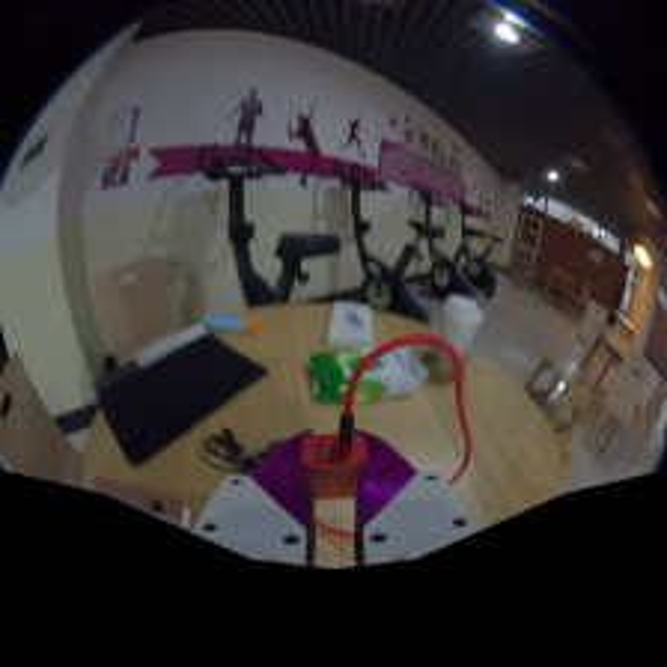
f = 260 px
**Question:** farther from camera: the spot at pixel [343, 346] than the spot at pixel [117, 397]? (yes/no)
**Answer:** Yes.

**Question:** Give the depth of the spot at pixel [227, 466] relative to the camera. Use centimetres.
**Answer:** Approx. 29.9 cm.

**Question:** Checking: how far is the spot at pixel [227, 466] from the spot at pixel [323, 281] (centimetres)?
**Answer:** Approx. 237.1 cm.

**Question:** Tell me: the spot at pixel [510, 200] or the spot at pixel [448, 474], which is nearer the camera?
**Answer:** The spot at pixel [448, 474].

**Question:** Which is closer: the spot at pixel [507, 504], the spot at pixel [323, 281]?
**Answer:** The spot at pixel [507, 504].

